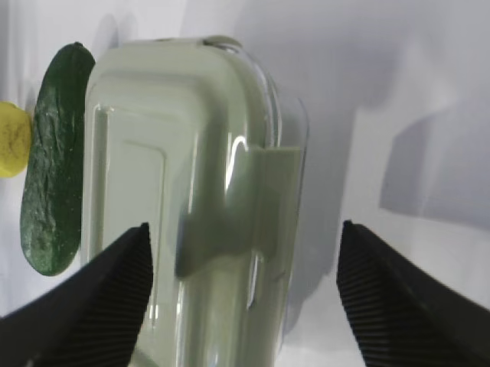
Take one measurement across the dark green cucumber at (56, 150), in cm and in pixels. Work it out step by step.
True size ~ 16.5 cm
Edge pixels: (46, 274), (65, 45)
Apparent size = sqrt((65 - 46)**2 + (274 - 45)**2) = 230 px
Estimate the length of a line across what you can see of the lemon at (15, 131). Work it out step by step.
True size ~ 6.4 cm
Edge pixels: (15, 105), (15, 174)
Apparent size = 174 - 105 = 69 px
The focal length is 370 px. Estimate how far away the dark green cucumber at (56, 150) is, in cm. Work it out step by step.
Distance = focal length * true size / apparent size = 370 * 16.5 / 230 = 26.5 cm
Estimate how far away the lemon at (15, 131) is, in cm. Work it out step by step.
Distance = focal length * true size / apparent size = 370 * 6.4 / 69 = 34.3 cm
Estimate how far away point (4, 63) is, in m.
0.402
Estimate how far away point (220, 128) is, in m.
0.113
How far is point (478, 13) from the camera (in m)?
0.117
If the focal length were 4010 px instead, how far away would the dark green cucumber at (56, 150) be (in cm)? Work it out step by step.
Distance = focal length * true size / apparent size = 4010 * 16.5 / 230 = 287.7 cm
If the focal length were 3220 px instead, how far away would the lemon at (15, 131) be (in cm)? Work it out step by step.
Distance = focal length * true size / apparent size = 3220 * 6.4 / 69 = 298.7 cm
